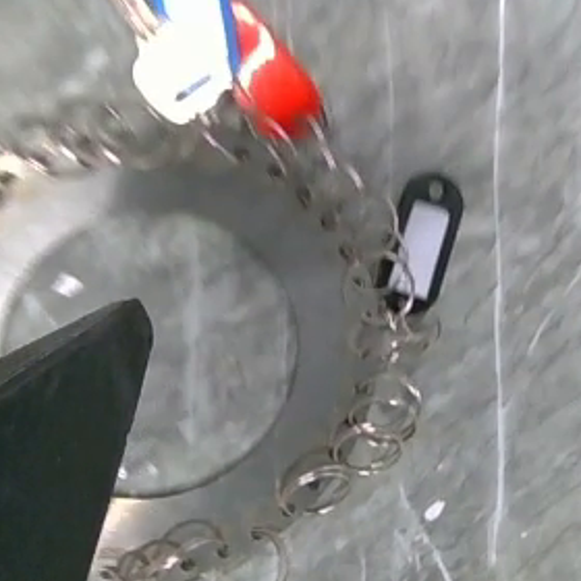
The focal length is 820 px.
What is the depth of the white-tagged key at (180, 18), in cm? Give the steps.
Real span ≈ 2.6 cm
Opposite edges: (136, 35), (220, 4)
Span in pixels = √((220 − 136)² + (35 − 4)²) = 90 px
Distance from the camera = focal length × real span / span in pixels = 820 × 2.6 / 90 = 23.7 cm
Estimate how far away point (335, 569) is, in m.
0.27
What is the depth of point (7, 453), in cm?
9.9
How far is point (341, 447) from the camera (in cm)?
26.7
